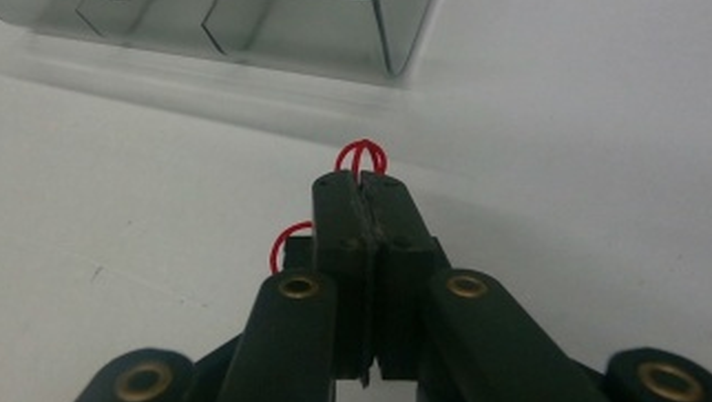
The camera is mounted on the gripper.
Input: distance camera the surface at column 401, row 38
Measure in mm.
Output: 144 millimeters
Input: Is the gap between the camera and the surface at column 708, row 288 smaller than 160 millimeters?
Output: Yes
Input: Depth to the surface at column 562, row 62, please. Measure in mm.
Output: 149 millimeters
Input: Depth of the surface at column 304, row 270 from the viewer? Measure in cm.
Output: 7.5 centimeters
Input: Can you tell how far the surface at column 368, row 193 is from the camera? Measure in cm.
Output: 9.5 centimeters
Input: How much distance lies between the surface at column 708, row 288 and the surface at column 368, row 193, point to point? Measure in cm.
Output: 8.5 centimeters
